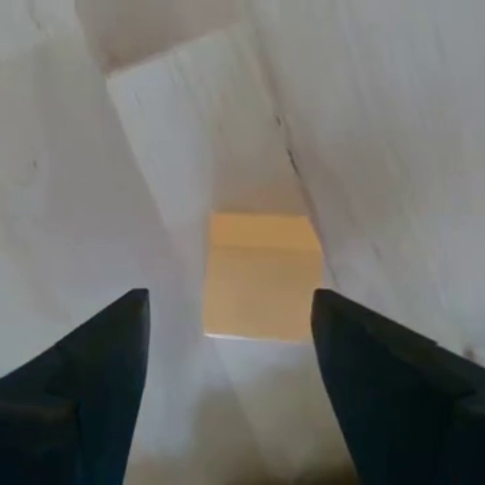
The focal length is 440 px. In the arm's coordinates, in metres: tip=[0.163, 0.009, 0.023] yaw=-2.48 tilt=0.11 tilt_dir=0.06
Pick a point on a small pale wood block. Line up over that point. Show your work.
Small pale wood block: at (260, 275)
Where the gripper would land: (234, 289)
Error right in the image ≈ 0.007 m
Error up in the image ≈ 0.003 m
Image right, in the arm's axes = (cos(yaw), sin(yaw)) = (cos(-2.48), sin(-2.48)) = (-0.789, -0.614)
Image up, in the arm's axes = (-sin(yaw), cos(yaw)) = (0.614, -0.789)
Move = error right * image right + error up * image up = 0.007 * (-0.789, -0.614) + 0.003 * (0.614, -0.789) = (-0.004, -0.007) m
Goal = tip + move = (0.163, 0.009) + (-0.004, -0.007) = (0.159, 0.002) m
Distance to move = sqrt((-0.004)^2 + (-0.007)^2) = 0.008 m
Lined up to begin with (within 0.02 m)? 0.008 < 0.02, so yes
